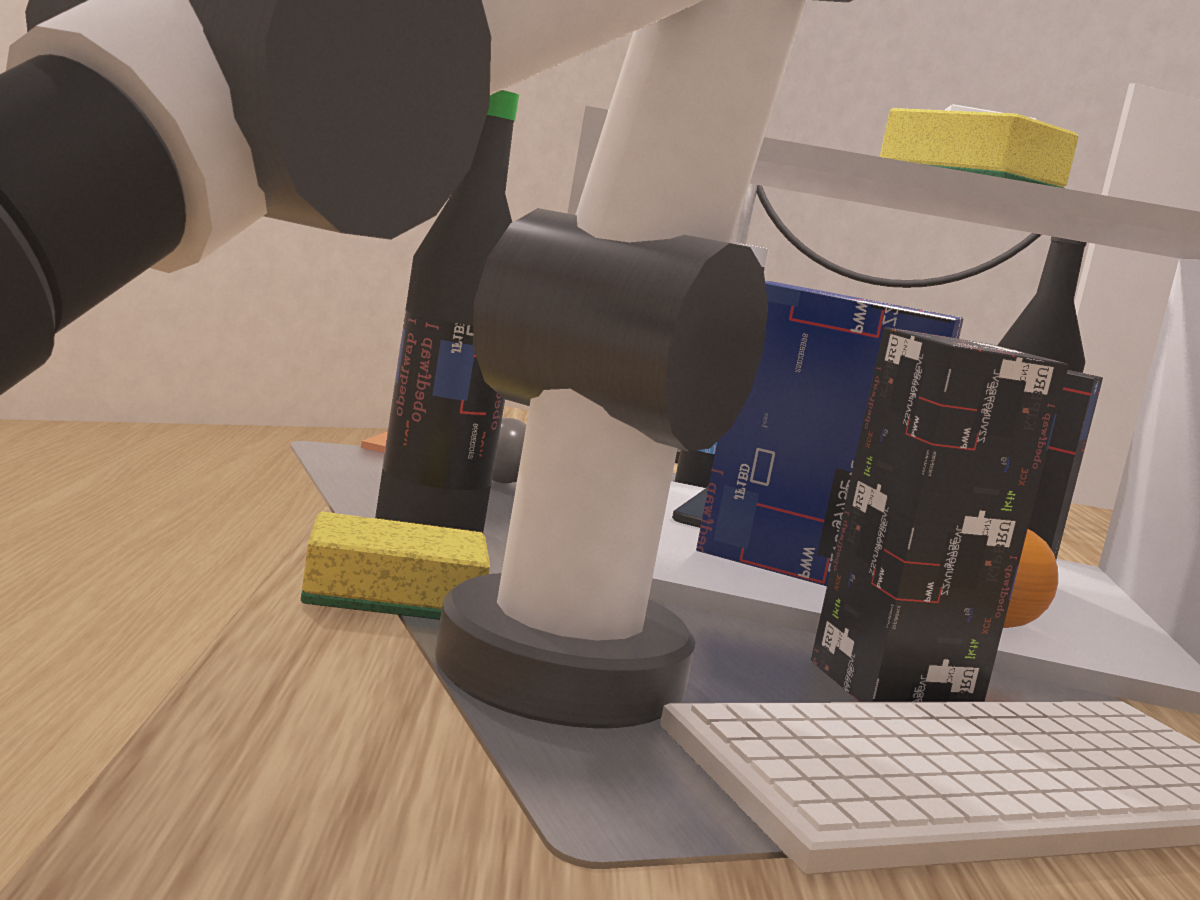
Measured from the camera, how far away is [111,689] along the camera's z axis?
6.408 feet

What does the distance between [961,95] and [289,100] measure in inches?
149.79

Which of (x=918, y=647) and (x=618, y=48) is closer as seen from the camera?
(x=918, y=647)

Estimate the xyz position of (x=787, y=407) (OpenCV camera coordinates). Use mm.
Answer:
(128, -29, 834)

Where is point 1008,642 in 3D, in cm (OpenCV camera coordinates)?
(26.3, 12.4, 78.4)

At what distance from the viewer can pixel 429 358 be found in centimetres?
79.6

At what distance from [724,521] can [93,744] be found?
1284mm

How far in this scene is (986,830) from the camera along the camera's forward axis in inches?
20.01

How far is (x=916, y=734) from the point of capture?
0.592 m

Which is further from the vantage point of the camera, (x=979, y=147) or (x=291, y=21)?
(x=979, y=147)

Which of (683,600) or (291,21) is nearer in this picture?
(291,21)

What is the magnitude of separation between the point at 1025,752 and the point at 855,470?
180 millimetres

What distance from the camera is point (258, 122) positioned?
33.7 centimetres

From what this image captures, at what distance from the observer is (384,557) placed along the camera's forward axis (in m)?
0.667

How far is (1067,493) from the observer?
0.921 metres

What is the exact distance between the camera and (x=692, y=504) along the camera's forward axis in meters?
0.979

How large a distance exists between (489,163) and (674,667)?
14.62 inches
